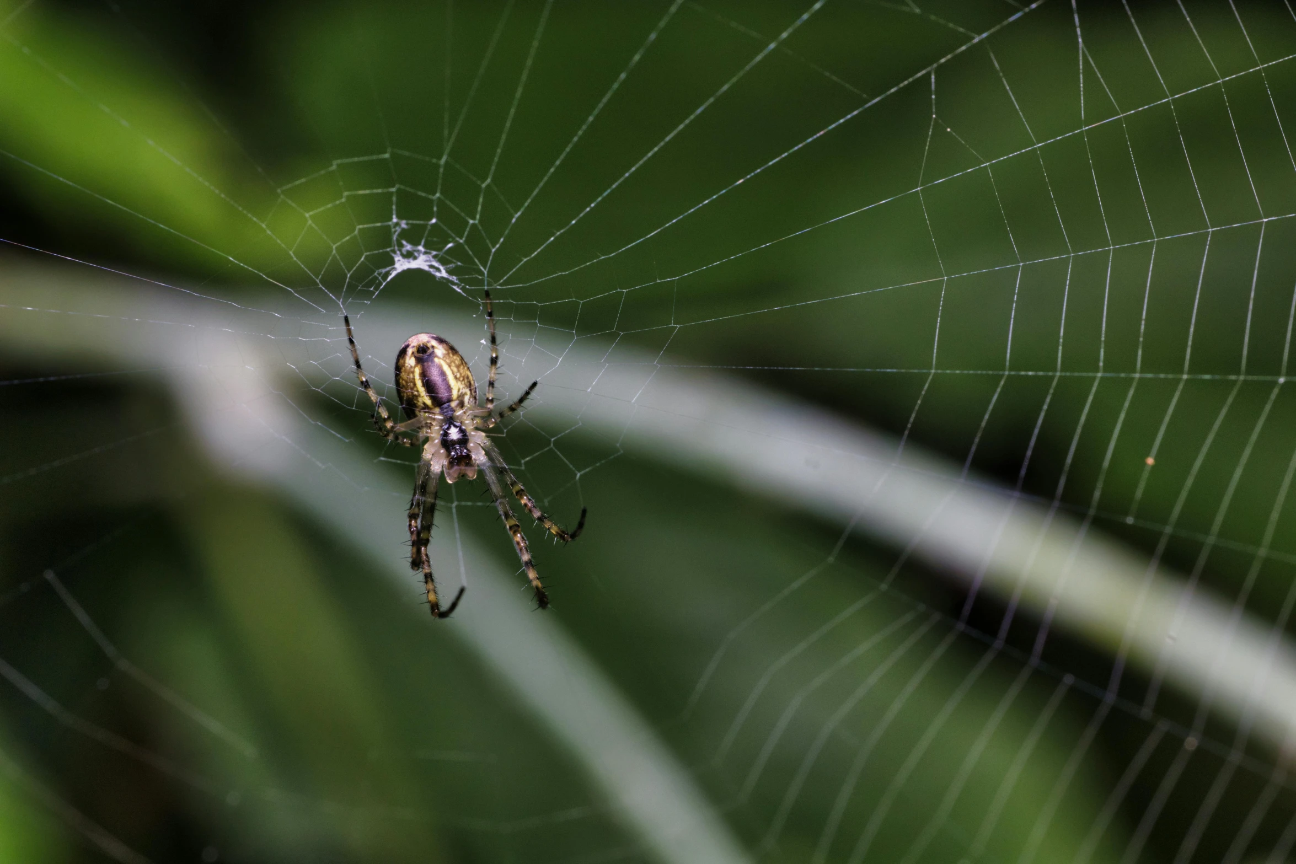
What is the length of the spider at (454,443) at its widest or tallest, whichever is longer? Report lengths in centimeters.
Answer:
1.7 centimeters
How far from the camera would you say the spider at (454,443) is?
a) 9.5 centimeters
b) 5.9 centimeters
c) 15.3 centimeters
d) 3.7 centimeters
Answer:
b
